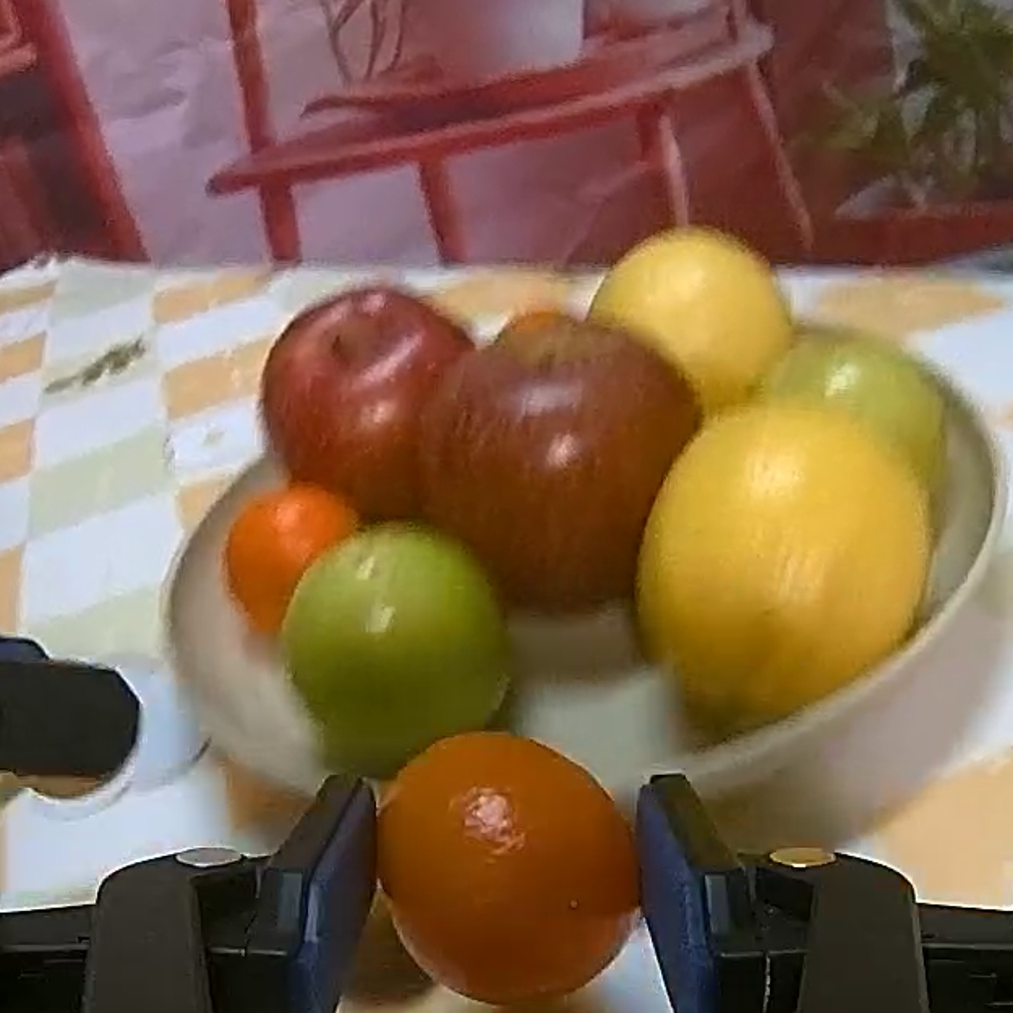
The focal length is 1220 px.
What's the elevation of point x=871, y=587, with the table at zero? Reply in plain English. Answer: It's 1.5 inches up.
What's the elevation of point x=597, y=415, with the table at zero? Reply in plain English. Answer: It's 2.1 inches up.
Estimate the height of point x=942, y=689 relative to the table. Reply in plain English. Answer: Its height is 0.0 inches.
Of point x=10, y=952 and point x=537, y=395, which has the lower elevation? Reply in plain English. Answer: Point x=537, y=395 is lower.
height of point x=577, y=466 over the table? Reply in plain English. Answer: It's 1.9 inches up.
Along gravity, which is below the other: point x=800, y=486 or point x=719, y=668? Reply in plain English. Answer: It's point x=719, y=668.
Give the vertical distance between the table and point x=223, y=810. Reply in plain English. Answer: Its height is 0.0 inches.
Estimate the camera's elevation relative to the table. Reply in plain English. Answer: It's 6.7 inches up.
